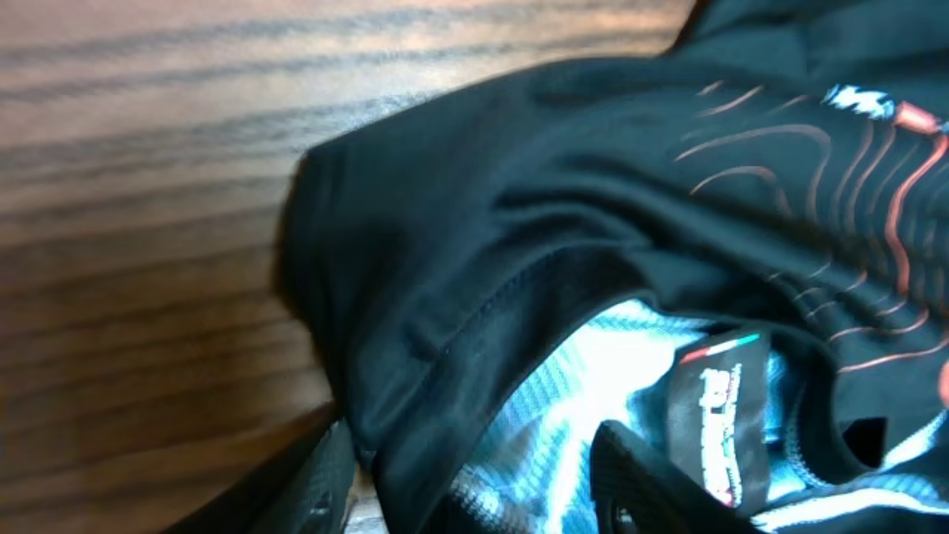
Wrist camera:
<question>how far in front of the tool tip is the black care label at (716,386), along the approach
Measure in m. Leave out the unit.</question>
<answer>0.017</answer>
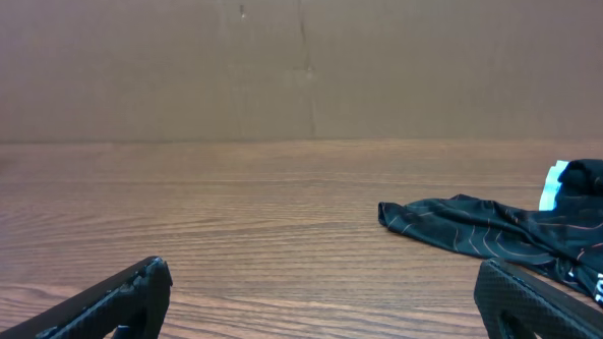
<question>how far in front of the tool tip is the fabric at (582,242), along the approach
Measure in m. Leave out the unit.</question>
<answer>0.179</answer>
